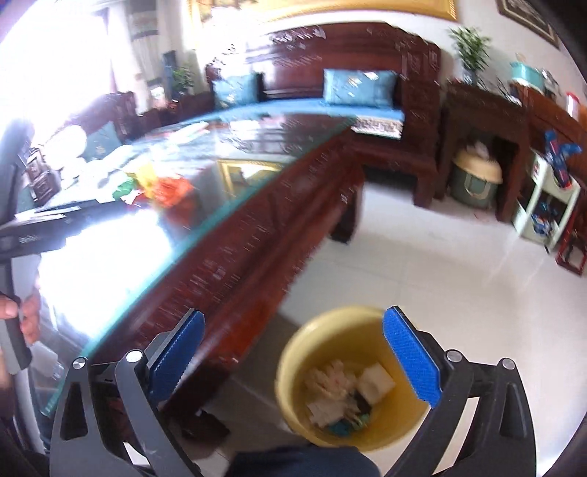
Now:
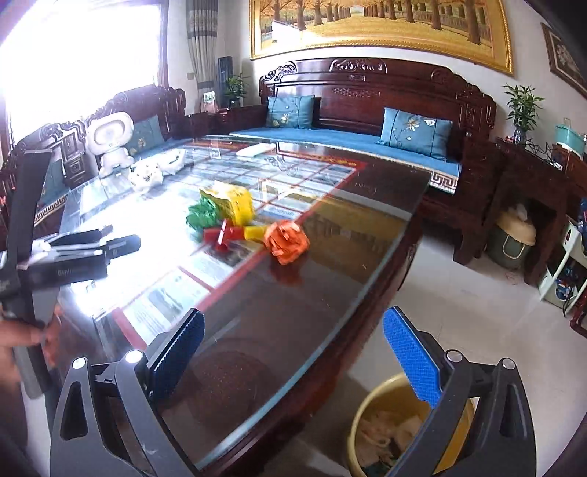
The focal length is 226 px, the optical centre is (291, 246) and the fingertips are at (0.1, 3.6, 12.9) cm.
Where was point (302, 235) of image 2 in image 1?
[181, 181]
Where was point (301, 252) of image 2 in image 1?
[183, 196]
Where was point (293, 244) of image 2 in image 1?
[175, 190]
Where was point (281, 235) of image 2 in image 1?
[163, 185]
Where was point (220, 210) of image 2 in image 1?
[136, 183]
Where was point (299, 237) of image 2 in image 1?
[178, 182]
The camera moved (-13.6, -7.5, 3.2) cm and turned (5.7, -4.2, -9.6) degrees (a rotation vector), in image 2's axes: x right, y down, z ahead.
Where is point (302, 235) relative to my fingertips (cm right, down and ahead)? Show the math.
Same point in image 1: (181, 181)
Lens distortion: too large to triangulate
Depth by eye ≈ 28.5 cm
Right of the camera = (x − centre x) × depth / focal length = (302 − 291) × 28.5 / 226 = 1.4 cm
Down from the camera = (y − centre y) × depth / focal length = (235 − 246) × 28.5 / 226 = -1.4 cm
From the fingertips = (right, down, depth) − fingertips = (1.4, -1.4, 28.5) − (0.1, 3.6, 12.9) = (1.3, -5.0, 15.6) cm
Between the fingers? no
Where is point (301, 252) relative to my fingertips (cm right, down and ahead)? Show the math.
Same point in image 1: (183, 196)
Lens distortion: too large to triangulate
Depth by eye ≈ 28.2 cm
Right of the camera ≈ 1.1 cm
Down from the camera ≈ 0.7 cm
From the fingertips = (right, down, depth) − fingertips = (1.1, 0.7, 28.2) − (0.1, 3.6, 12.9) = (1.0, -2.9, 15.3) cm
Between the fingers? no
